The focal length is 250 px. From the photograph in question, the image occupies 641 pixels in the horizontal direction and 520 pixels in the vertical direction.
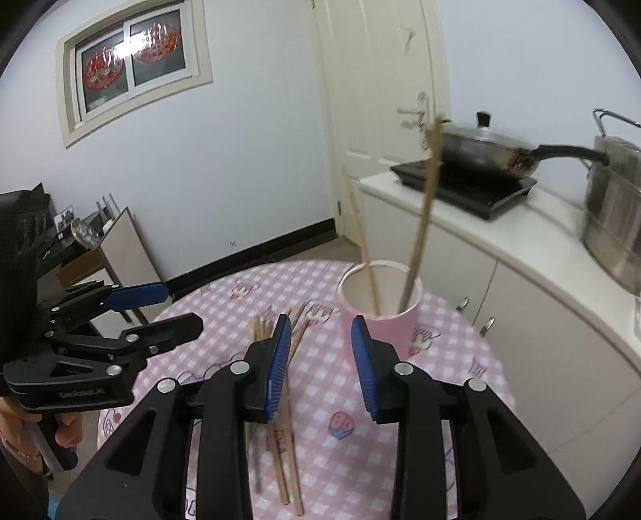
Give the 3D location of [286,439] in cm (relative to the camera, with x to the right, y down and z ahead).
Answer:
(-3.4, 18.6, 20.8)

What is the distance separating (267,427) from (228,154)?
59.15 inches

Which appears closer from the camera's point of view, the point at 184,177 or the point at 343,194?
the point at 184,177

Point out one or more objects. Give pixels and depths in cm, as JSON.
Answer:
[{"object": "lidded wok", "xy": [485, 153], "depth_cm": 37.4}, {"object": "white counter", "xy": [521, 239], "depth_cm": 32.6}, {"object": "low cabinet", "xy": [116, 247], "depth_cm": 87.0}]

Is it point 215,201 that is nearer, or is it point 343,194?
point 215,201

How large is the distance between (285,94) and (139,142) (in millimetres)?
959

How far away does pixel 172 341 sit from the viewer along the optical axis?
11.8 centimetres

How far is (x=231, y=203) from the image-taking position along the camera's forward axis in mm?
1520

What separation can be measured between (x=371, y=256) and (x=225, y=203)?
1.167 meters

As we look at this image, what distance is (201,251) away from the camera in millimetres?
1572

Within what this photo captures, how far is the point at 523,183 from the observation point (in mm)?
432

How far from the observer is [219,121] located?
1.229 meters

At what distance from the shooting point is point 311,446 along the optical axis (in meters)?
0.199

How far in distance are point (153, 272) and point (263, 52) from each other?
1.551 metres

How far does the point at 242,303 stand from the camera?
15.45 inches

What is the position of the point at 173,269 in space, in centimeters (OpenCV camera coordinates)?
(-101.8, 6.0, 151.8)

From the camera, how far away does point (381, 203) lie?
56.0 centimetres

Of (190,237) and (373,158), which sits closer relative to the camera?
(373,158)
